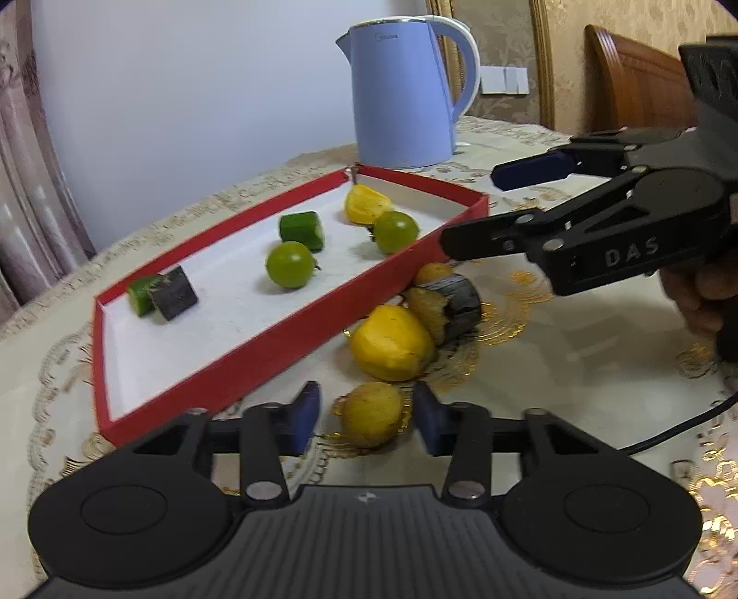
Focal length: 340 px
Which has the larger depth value, point (395, 112) or point (320, 173)? Reply in plain English. -> Comparing point (395, 112) with point (320, 173), the object at greater depth is point (320, 173).
What depth would a depth sensor at the camera report for point (515, 114) (centimetres)? A rough figure will do. Reply in plain English. -> Point (515, 114) lies at roughly 89 centimetres from the camera.
Where along the depth axis is point (423, 19), counting from the camera (centimetres)? A rough figure will do. Reply in plain English. -> The camera depth at point (423, 19) is 36 centimetres.
Can you estimate how far point (515, 114) is from point (395, 112) (centimetres)? A rough figure will do. Reply in plain English. -> Point (395, 112) and point (515, 114) sit about 72 centimetres from each other.
